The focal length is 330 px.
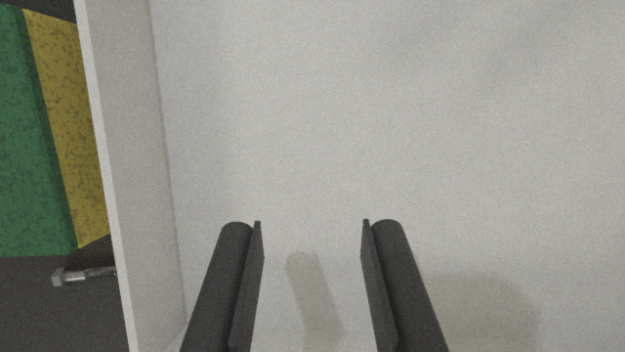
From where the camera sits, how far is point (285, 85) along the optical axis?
0.485 feet

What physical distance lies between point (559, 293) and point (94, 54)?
0.703 feet

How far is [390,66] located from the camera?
0.461 ft

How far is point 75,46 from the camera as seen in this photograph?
5.71 inches

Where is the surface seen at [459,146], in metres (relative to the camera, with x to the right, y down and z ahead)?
(0.063, -0.013, 0.143)

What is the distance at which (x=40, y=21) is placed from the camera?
0.425 feet

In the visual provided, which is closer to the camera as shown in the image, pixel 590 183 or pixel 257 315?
pixel 590 183

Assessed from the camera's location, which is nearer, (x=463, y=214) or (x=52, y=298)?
(x=463, y=214)

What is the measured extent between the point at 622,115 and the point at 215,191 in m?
0.18

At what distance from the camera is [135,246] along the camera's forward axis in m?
0.14

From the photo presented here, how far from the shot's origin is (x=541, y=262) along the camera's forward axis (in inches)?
5.85

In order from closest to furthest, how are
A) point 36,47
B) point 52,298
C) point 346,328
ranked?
point 36,47 → point 346,328 → point 52,298

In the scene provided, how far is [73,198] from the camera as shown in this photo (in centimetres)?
13.9

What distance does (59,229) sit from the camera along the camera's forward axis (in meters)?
0.13

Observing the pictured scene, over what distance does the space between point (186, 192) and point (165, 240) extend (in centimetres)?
2.5

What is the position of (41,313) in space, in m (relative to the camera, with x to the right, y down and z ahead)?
(-0.159, 0.080, 0.196)

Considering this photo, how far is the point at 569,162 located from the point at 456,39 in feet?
0.23
